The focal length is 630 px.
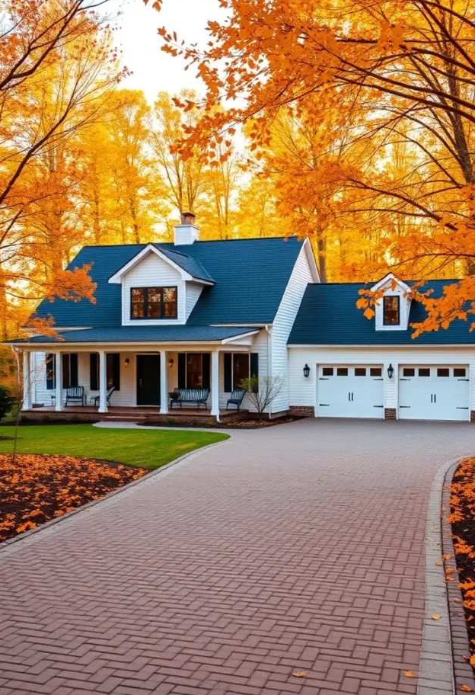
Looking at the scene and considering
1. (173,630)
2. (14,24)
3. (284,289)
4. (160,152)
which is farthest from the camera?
(160,152)

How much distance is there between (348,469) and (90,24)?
9555 millimetres

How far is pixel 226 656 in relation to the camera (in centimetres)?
478

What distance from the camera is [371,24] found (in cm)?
877

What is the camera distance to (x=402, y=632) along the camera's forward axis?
5.19 metres

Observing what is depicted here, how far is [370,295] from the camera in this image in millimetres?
9080

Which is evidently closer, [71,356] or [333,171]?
[333,171]

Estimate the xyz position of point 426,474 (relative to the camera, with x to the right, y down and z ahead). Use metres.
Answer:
(3.70, 2.48, 12.29)

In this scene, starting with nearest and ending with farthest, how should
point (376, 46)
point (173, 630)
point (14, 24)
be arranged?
point (173, 630) → point (376, 46) → point (14, 24)

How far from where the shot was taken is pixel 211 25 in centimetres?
680

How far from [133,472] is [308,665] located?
27.1 feet

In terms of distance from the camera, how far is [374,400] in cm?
2446

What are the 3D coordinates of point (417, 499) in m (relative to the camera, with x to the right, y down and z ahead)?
(2.89, 2.44, 10.08)

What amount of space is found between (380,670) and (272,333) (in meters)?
19.6

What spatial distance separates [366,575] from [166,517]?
3452 millimetres

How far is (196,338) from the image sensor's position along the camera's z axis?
2203 centimetres

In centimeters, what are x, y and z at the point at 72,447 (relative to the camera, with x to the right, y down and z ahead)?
(-415, 252, 1585)

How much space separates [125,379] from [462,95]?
680 inches

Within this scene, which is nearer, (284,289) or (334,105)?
(334,105)

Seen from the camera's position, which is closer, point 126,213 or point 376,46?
point 376,46

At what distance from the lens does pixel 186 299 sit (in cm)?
2505

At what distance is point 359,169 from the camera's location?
952 centimetres

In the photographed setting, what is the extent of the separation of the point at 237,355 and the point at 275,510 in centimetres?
1534
